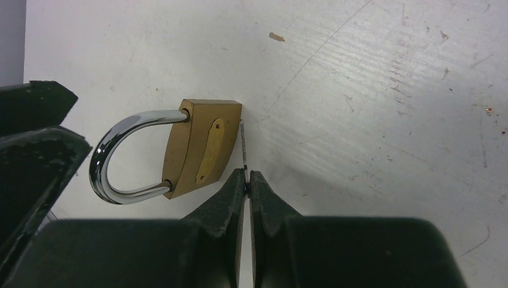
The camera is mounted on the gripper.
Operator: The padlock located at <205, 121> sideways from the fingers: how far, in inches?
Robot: left 1.0
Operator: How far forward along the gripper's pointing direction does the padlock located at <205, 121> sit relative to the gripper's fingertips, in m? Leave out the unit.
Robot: 0.031
